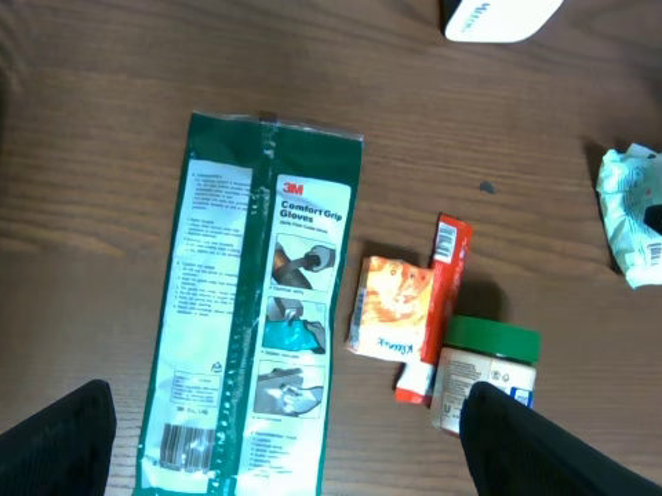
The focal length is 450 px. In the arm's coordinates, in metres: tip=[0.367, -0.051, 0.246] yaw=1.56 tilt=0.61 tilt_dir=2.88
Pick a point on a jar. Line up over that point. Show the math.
Jar: at (491, 349)
Going straight down, the gripper lands at: (226, 337)
Offset right in the picture ≈ 0.180 m
Offset up in the picture ≈ -0.005 m
Picture right, in the arm's axes = (cos(yaw), sin(yaw)) = (cos(1.56), sin(1.56)) = (0.011, 1.000)
Picture up, in the arm's axes = (-sin(yaw), cos(yaw)) = (-1.000, 0.011)
Move = offset right × picture right + offset up × picture up = 0.180 × (0.011, 1.000) + (-0.005) × (-1.000, 0.011) = (0.007, 0.180) m
Target = tip + move = (0.367, -0.051) + (0.007, 0.180) = (0.374, 0.129) m
Distance to move = √(0.007² + 0.180²) = 0.180 m
Already lined up (within 0.02 m)? 0.180 ≥ 0.02, so no
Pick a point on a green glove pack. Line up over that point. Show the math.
Green glove pack: at (233, 433)
Going straight down, the gripper lands at: (226, 337)
Offset right in the picture ≈ 0.007 m
Offset up in the picture ≈ -0.068 m
Picture right, in the arm's axes = (cos(yaw), sin(yaw)) = (cos(1.56), sin(1.56)) = (0.011, 1.000)
Picture up, in the arm's axes = (-sin(yaw), cos(yaw)) = (-1.000, 0.011)
Move = offset right × picture right + offset up × picture up = 0.007 × (0.011, 1.000) + (-0.068) × (-1.000, 0.011) = (0.068, 0.006) m
Target = tip + move = (0.367, -0.051) + (0.068, 0.006) = (0.435, -0.045) m
Distance to move = √(0.068² + 0.006²) = 0.068 m
Already lined up (within 0.02 m)? 0.068 ≥ 0.02, so no
